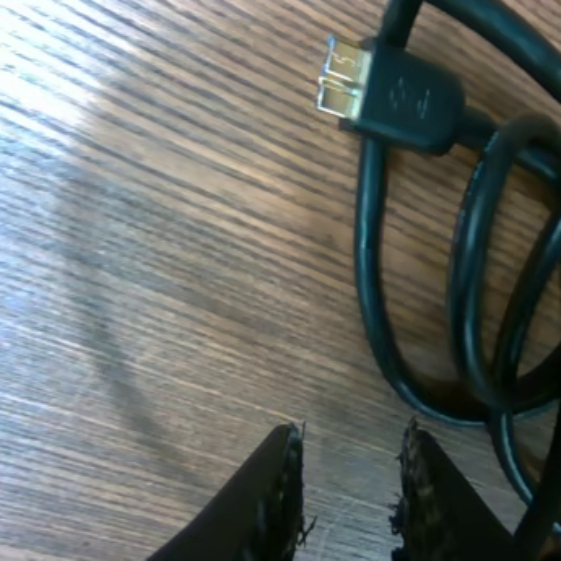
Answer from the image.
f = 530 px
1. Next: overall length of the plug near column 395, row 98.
Around 0.028 m
